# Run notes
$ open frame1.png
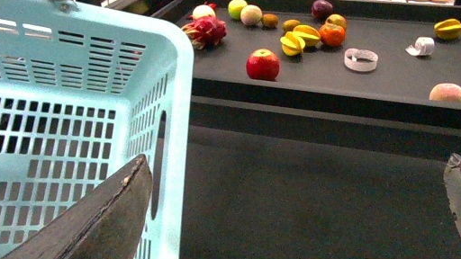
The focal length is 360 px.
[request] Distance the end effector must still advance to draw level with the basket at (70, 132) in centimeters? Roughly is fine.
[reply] 29 centimetres
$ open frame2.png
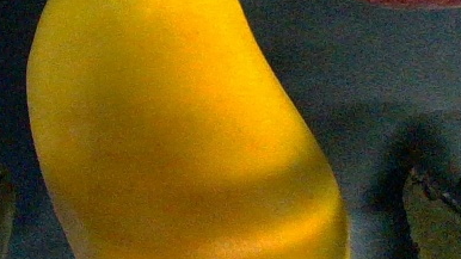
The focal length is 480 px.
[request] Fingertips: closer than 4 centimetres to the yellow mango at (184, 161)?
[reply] Yep
